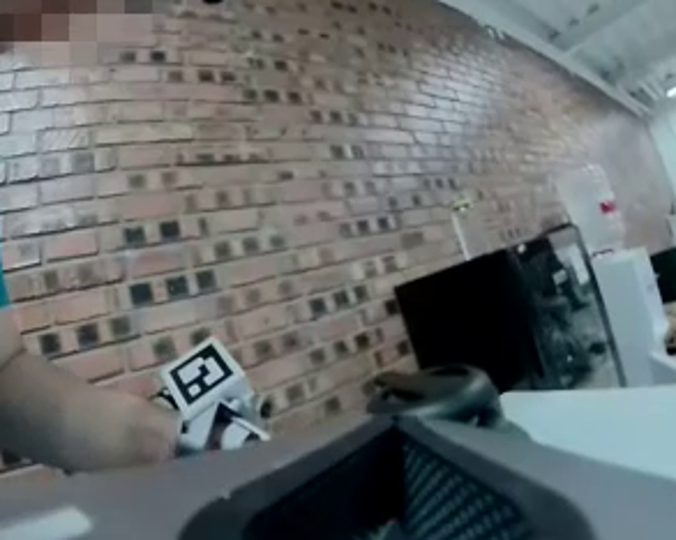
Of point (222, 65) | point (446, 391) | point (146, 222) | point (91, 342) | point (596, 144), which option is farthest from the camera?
point (596, 144)

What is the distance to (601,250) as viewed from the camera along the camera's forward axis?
4.415 feet

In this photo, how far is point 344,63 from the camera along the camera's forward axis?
111.9cm

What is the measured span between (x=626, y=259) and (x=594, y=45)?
3.296 m

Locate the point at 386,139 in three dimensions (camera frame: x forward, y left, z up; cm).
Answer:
(112.3, -15.7, 44.3)

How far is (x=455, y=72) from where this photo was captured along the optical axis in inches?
57.05

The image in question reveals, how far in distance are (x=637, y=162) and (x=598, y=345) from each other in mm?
3834

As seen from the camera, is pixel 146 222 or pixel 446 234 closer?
pixel 146 222

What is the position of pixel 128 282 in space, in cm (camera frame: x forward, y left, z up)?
(69.6, 44.2, -2.9)

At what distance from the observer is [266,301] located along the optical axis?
826 millimetres

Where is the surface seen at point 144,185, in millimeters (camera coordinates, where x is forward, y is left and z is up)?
(748, 445, 185)

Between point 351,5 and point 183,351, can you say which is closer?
point 183,351

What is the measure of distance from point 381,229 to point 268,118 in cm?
45.6

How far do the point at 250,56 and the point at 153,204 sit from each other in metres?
0.544

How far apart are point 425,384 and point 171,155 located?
802 millimetres

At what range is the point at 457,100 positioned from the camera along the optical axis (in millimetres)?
1394

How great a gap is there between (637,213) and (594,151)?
0.899 m

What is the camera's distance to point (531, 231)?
4.709 feet

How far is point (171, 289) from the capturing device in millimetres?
736

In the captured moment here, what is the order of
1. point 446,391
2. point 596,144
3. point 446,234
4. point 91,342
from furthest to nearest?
point 596,144, point 446,234, point 91,342, point 446,391

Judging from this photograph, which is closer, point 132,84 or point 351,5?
point 132,84

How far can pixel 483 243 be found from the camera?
87.6 centimetres

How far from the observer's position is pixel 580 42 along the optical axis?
2457 mm
